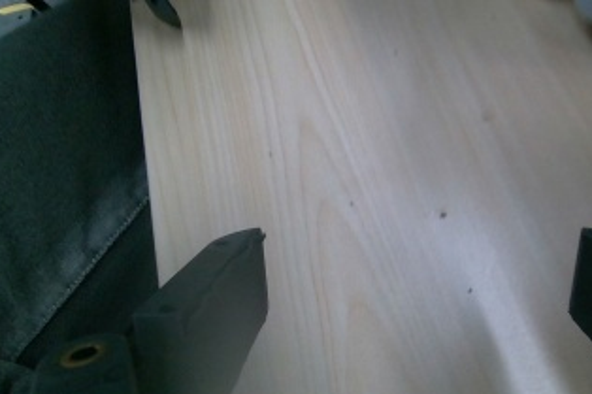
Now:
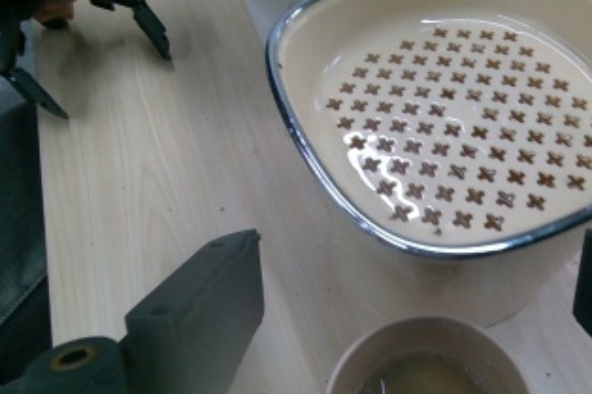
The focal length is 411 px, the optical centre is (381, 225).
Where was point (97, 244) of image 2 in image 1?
hidden
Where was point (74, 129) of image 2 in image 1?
[189, 46]
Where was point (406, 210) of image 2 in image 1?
out of view
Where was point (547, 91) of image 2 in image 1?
out of view
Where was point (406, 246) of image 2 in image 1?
out of view
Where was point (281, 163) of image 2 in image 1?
[534, 143]
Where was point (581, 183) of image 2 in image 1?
out of view
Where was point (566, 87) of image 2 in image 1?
out of view
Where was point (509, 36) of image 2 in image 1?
out of view
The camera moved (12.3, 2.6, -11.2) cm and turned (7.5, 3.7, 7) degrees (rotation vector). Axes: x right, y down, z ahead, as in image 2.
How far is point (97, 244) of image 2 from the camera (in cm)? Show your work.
Match in image 1: hidden, so can't triangulate
Depth ≈ 26.9 cm
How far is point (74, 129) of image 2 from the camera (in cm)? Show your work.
Match in image 1: (189, 46)
Lens distortion: small
Corrected for the turn = (189, 46) rotated by (-7.5, -3.7, -7) degrees = (148, 127)
Disparity in x = 148 − 74 = 74 px
Pixels from centre = 148 − 381 = -233 px
Depth = (focal length × move right − pixels from centre × move ahead) / disparity = (411 × 12.3 − (-233) × (-11.2)) / 74 = (5055.3 − 2609.6) / 74 = 2445.7 / 74 = 33.0 cm
